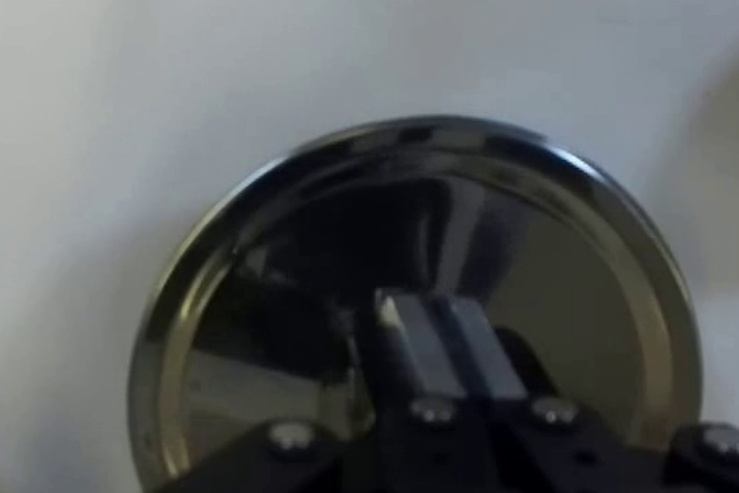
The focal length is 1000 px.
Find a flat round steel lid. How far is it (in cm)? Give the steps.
Location: (578, 247)
Endpoints: (142, 318), (678, 266)
Apparent span = √((678 - 142)² + (318 - 266)²) = 539 px
Actual span ≈ 9.6 cm
Distance from the camera = focal length · actual span / apparent span = 1000 · 9.6 / 539 = 17.8 cm
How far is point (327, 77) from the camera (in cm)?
19.0
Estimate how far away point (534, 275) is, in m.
0.180
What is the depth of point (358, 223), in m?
0.178
